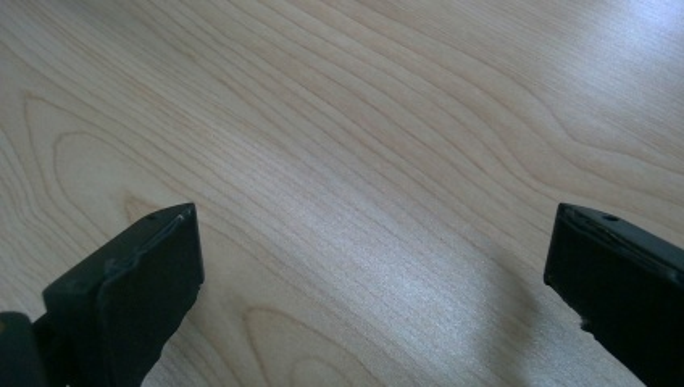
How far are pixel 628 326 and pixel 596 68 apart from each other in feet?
0.404

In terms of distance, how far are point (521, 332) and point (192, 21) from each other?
179 millimetres

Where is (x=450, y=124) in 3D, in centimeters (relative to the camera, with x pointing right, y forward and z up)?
(4.2, 13.2, 2.6)

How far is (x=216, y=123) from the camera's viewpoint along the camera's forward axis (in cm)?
13.2

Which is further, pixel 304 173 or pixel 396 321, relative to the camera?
pixel 304 173

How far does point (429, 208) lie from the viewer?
116mm

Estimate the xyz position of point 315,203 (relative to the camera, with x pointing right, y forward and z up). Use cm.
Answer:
(-0.8, 11.7, -0.3)

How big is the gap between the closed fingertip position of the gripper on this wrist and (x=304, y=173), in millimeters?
29

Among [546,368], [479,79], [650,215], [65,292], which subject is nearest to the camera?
[65,292]

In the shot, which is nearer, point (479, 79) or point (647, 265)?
point (647, 265)

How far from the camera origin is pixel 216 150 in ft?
0.416

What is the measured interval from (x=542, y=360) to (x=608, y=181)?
2.66 inches

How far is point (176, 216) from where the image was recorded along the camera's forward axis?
3.07 inches

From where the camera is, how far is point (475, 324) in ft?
0.327

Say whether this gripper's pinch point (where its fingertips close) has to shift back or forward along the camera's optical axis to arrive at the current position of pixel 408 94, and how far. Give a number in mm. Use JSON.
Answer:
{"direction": "forward", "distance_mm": 27}

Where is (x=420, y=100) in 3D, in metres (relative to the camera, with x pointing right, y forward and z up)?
(0.031, 0.137, 0.037)

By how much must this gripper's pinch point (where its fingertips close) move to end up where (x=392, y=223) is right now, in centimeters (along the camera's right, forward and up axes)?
(0.8, 0.2, -0.1)

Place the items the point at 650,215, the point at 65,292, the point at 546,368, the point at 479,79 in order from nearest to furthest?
the point at 65,292
the point at 546,368
the point at 650,215
the point at 479,79

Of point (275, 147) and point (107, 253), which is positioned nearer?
point (107, 253)

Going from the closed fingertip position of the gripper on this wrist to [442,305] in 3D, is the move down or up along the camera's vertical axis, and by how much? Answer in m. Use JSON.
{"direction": "down", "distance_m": 0.024}

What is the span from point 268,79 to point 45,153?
8.6 centimetres

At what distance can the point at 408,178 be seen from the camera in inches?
4.79

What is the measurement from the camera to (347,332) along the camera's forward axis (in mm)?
99

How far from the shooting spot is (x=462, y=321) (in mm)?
100

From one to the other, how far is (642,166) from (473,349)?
92mm

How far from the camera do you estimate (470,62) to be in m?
0.147

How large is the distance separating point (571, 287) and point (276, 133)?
0.102 metres
